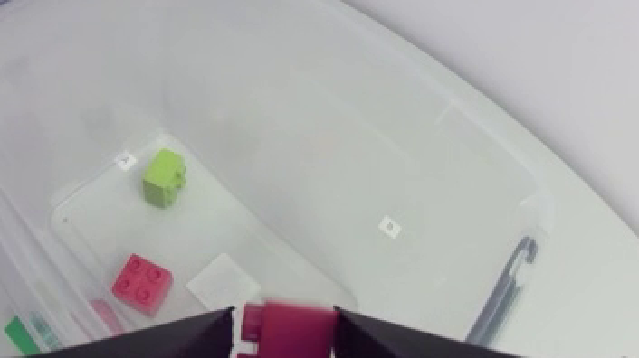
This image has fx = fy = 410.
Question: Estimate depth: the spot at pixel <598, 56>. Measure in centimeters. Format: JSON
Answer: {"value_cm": 38.5}

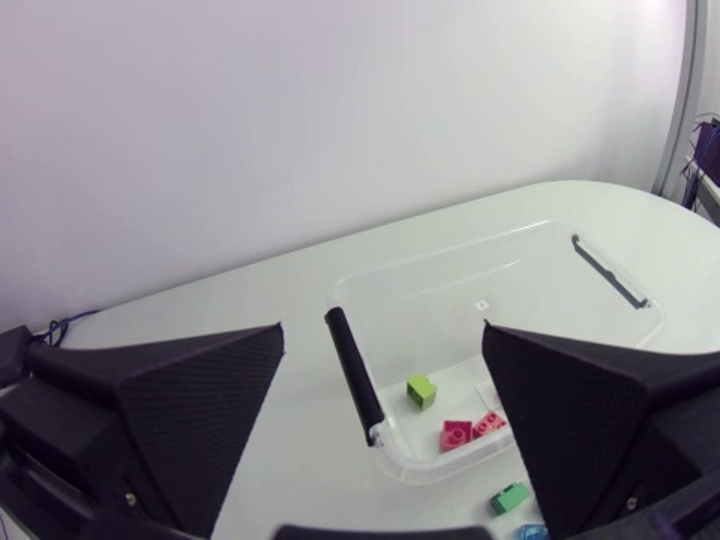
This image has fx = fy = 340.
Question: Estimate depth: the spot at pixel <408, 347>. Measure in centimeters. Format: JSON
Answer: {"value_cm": 37.3}

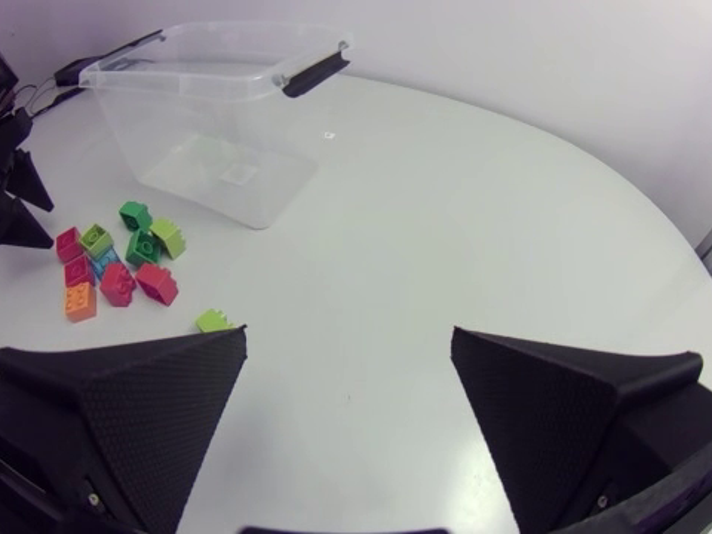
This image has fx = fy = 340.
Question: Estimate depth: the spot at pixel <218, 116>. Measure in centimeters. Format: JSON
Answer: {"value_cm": 23.3}

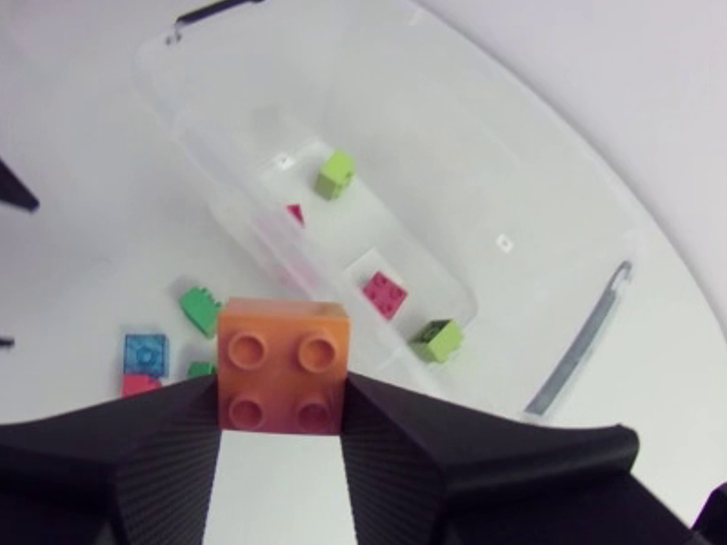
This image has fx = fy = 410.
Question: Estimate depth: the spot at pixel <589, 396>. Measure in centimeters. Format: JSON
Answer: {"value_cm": 37.1}

